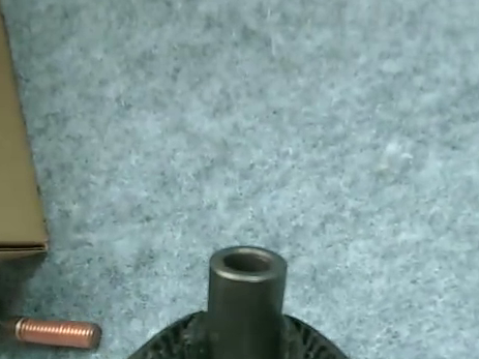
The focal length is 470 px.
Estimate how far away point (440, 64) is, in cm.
15.4
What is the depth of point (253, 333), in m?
0.105
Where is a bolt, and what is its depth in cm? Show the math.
Location: (56, 332)
Endpoints: (13, 329), (101, 336)
Size in the image = √((101 - 13)² + (336 - 329)²) = 88 px
Physical size ≈ 3.5 cm
Distance = focal length · physical size / size in the image = 470 · 3.5 / 88 = 18.7 cm
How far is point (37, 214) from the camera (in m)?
0.180
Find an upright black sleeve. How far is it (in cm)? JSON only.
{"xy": [242, 301], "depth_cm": 10.2}
